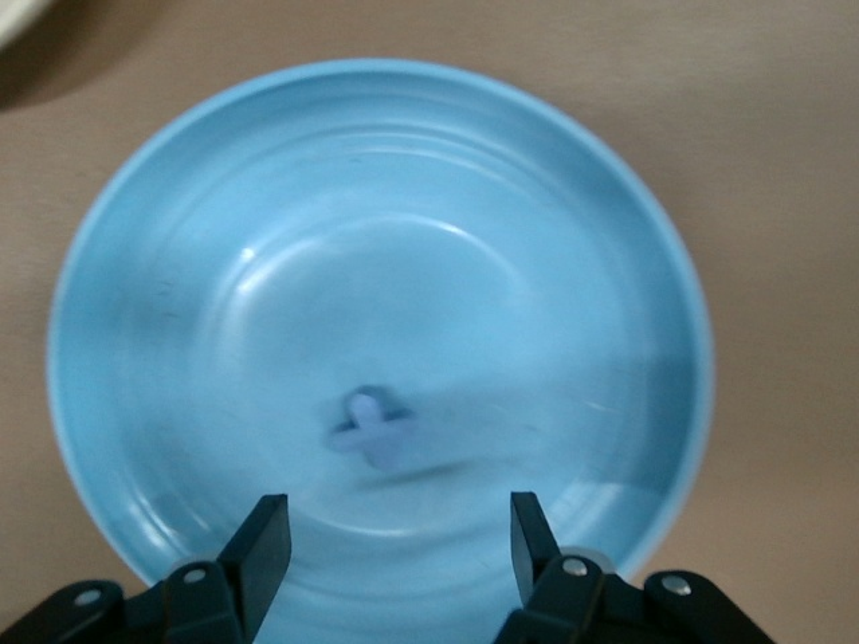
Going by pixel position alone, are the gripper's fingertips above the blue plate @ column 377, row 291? no
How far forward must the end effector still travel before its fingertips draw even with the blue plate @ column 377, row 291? about 0.016 meters
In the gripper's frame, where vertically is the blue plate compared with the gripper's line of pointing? up by 0.069 meters
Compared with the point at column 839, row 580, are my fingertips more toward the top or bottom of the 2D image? top
